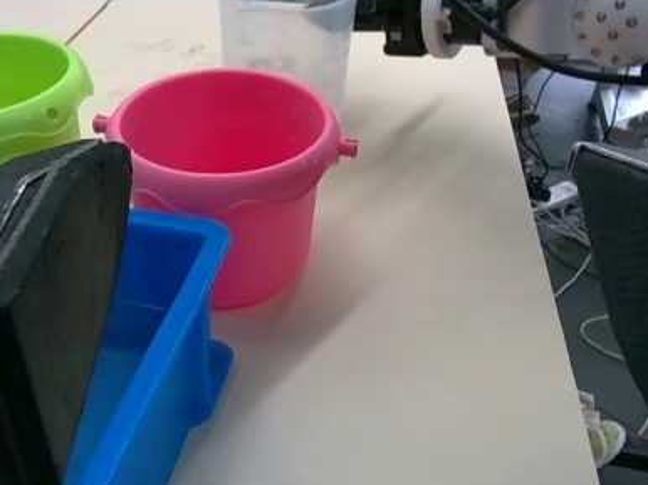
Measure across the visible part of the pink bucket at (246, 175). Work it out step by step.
True span ≈ 12.0 cm
Edge pixels: (174, 75), (306, 257)
Span in the image = sqrt((306 - 174)^2 + (257 - 75)^2) = 225 px
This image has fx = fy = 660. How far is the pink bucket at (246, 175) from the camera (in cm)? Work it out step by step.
Distance from the camera = focal length * true span / span in the image = 660 * 12.0 / 225 = 35.2 cm
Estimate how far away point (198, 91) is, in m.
0.362
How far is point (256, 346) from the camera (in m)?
0.322
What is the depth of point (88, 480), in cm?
18.2
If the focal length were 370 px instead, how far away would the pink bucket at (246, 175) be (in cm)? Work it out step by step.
Distance from the camera = focal length * true span / span in the image = 370 * 12.0 / 225 = 19.7 cm
